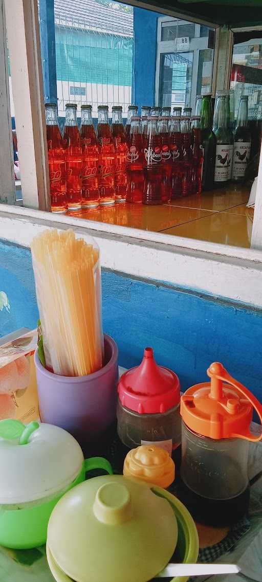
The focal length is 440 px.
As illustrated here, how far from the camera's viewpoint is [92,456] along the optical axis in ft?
2.20

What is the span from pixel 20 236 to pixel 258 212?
66 cm

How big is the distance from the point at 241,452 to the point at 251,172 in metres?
1.45

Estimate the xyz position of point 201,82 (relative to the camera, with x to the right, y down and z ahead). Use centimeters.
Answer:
(40, -119, 253)

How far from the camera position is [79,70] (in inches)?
140

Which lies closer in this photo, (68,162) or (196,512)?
(196,512)

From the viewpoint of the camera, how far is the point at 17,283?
1.25 metres

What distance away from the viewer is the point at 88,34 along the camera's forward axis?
3.54 m

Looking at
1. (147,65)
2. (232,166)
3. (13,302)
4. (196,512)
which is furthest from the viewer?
(147,65)

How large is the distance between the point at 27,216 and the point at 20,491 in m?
0.80

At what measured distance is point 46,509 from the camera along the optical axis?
50 centimetres

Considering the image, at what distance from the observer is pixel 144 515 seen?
1.46 ft

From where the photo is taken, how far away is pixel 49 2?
3.01 metres

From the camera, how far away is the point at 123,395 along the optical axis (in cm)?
61

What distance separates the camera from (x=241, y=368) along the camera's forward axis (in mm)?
832

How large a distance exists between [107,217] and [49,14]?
254 cm

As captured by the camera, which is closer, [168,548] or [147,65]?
[168,548]

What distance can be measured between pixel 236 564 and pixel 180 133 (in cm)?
128

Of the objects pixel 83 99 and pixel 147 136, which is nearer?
pixel 147 136

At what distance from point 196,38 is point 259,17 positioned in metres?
0.46

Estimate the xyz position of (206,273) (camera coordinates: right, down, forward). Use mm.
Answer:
(141, -33, 828)

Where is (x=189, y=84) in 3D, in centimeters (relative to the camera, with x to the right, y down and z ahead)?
(37, -133, 283)

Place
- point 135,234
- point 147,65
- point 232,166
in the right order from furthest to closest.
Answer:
point 147,65 → point 232,166 → point 135,234
